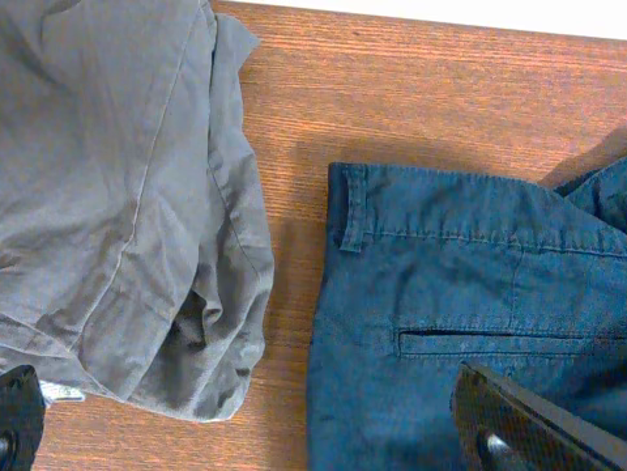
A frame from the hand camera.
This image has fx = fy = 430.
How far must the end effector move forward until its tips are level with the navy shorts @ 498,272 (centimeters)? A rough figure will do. 13 centimeters
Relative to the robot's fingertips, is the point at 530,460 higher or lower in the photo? Lower
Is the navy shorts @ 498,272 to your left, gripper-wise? No
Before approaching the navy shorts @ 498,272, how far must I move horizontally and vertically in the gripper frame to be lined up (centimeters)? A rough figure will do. Right by 14 centimeters, then down by 5 centimeters
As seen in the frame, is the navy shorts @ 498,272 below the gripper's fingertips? No
